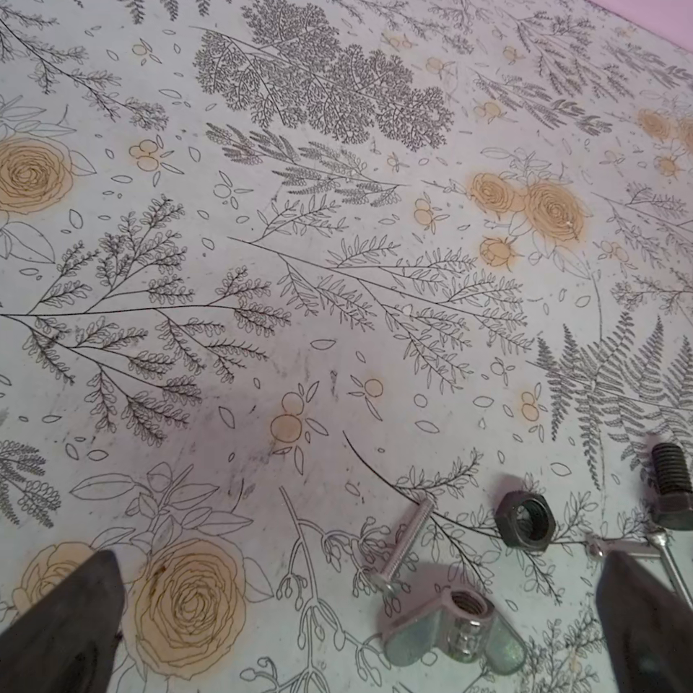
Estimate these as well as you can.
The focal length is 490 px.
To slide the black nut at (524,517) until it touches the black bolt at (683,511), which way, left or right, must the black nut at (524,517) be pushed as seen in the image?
Right.
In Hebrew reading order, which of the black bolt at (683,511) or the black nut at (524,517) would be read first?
The black bolt.
